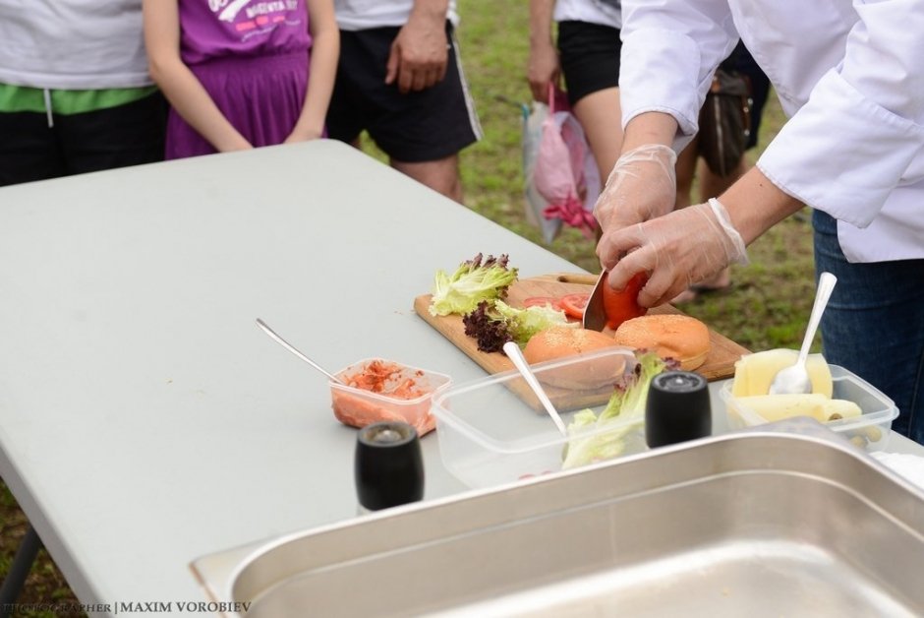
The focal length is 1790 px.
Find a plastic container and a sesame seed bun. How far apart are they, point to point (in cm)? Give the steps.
Plastic container: pixel (520, 422), depth ~ 180.2 cm
Sesame seed bun: pixel (573, 347), depth ~ 188.2 cm
Offset in the image plane ~ 9.4 cm
Depth offset = 188.2 - 180.2 = 8.0 cm
Straight-line distance = sqrt(offset in the image plane**2 + depth offset**2) = sqrt(9.4**2 + 8.0**2) = 12.3 cm
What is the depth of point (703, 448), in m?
1.54
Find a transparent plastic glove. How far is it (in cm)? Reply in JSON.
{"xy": [672, 250], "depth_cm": 196.0}
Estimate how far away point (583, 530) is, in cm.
153.4
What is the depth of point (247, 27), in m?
3.00
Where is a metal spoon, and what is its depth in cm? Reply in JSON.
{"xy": [798, 369], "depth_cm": 173.2}
